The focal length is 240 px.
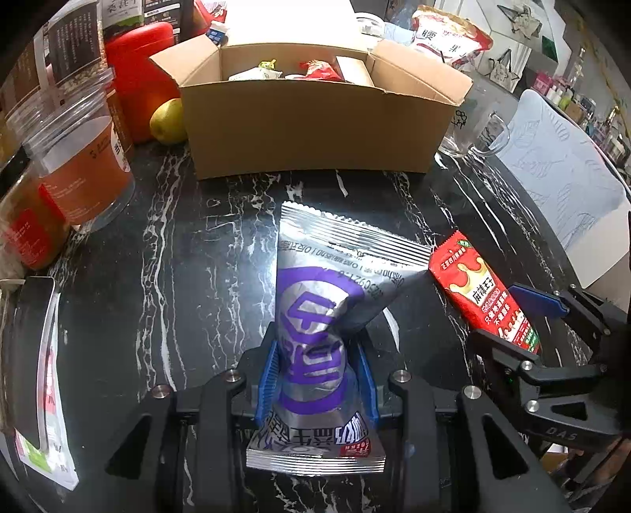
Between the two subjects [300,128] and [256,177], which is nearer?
[300,128]

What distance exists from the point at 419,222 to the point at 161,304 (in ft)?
0.658

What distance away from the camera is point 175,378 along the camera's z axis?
0.106 meters

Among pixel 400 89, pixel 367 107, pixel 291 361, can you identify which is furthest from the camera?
pixel 400 89

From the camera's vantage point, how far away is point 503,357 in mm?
102

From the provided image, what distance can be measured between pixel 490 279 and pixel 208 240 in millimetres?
211

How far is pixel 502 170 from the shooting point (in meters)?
0.296

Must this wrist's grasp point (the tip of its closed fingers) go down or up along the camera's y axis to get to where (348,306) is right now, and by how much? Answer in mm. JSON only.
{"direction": "up", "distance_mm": 22}

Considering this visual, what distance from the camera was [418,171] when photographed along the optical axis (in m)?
0.226

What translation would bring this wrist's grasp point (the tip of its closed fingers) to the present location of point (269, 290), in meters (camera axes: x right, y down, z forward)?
(-0.026, -0.021, 0.011)

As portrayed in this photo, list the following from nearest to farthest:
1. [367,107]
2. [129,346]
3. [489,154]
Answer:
[129,346] < [367,107] < [489,154]

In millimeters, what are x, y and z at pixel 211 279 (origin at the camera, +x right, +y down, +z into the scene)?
(-63, 8, 140)

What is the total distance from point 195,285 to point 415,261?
4.83 inches

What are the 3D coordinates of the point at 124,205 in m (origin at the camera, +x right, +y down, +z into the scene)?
(-0.167, -0.054, 0.159)

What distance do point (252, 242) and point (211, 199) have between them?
0.056 metres

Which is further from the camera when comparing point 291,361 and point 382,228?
point 382,228

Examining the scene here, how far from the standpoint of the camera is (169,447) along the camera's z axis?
46 millimetres

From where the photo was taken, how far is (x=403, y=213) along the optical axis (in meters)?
0.190

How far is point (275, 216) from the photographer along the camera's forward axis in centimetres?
17.1

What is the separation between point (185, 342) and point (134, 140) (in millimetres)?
259

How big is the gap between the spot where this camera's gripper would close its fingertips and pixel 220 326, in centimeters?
5.3

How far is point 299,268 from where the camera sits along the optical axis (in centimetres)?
8.1

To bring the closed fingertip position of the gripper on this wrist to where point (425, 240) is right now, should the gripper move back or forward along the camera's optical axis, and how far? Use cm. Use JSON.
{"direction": "forward", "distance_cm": 4.7}

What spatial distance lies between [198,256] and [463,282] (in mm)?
184

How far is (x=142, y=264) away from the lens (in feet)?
0.453

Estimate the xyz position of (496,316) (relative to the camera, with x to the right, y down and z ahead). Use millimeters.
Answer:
(132, 36, 136)

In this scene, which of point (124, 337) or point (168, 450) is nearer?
point (168, 450)
